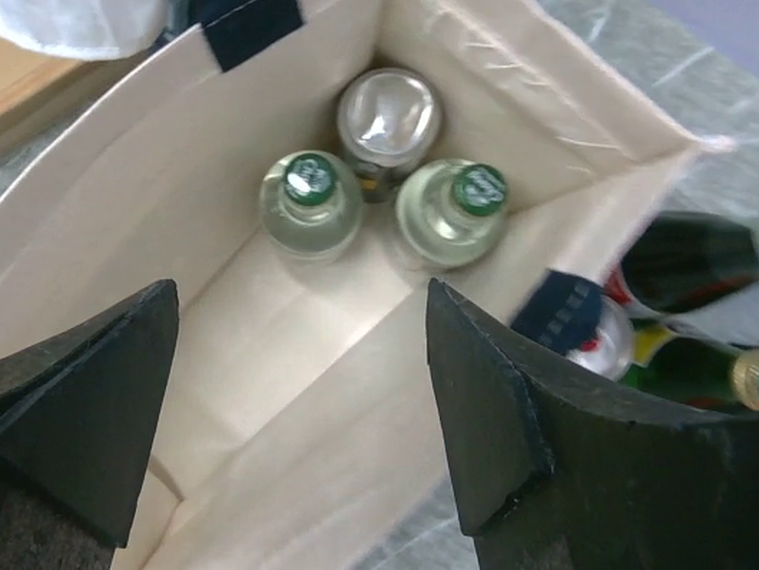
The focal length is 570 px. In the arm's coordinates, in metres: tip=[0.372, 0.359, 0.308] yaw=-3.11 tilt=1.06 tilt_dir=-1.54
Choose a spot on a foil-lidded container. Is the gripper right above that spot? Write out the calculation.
Foil-lidded container: pixel (388, 115)
Spot straight below the gripper: (316, 315)
Error right in the image: about 0.042 m
Error up in the image: about 0.104 m
Image right, in the arm's axes = (cos(yaw), sin(yaw)) = (cos(-3.11), sin(-3.11)) = (-1.000, -0.032)
Image up, in the arm's axes = (-sin(yaw), cos(yaw)) = (0.032, -1.000)
Move = error right * image right + error up * image up = 0.042 * (-1.000, -0.032) + 0.104 * (0.032, -1.000) = (-0.039, -0.105) m
Target = tip + move = (0.372, 0.359) + (-0.039, -0.105) = (0.333, 0.254) m
Distance to move = sqrt((-0.039)^2 + (-0.105)^2) = 0.112 m
Lined up (within 0.02 m)? 0.112 >= 0.02, so no
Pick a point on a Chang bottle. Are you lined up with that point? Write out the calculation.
Chang bottle: pixel (312, 204)
Spot straight below the gripper: (316, 315)
Error right in the image: about 0.002 m
Error up in the image: about 0.052 m
Image right, in the arm's axes = (cos(yaw), sin(yaw)) = (cos(-3.11), sin(-3.11)) = (-1.000, -0.032)
Image up, in the arm's axes = (-sin(yaw), cos(yaw)) = (0.032, -1.000)
Move = error right * image right + error up * image up = 0.002 * (-1.000, -0.032) + 0.052 * (0.032, -1.000) = (0.000, -0.052) m
Target = tip + move = (0.372, 0.359) + (0.000, -0.052) = (0.372, 0.307) m
Distance to move = sqrt(0.000^2 + (-0.052)^2) = 0.052 m
Lined up (within 0.02 m)? 0.052 >= 0.02, so no
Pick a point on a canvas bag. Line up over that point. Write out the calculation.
Canvas bag: pixel (118, 219)
Spot straight below the gripper: (316, 315)
Error right in the image: about -0.089 m
Error up in the image: about 0.041 m
Image right, in the arm's axes = (cos(yaw), sin(yaw)) = (cos(-3.11), sin(-3.11)) = (-1.000, -0.032)
Image up, in the arm's axes = (-sin(yaw), cos(yaw)) = (0.032, -1.000)
Move = error right * image right + error up * image up = -0.089 * (-1.000, -0.032) + 0.041 * (0.032, -1.000) = (0.090, -0.038) m
Target = tip + move = (0.372, 0.359) + (0.090, -0.038) = (0.462, 0.321) m
Distance to move = sqrt(0.090^2 + (-0.038)^2) = 0.098 m
Lined up before the move (within 0.02 m)? 0.098 >= 0.02, so no
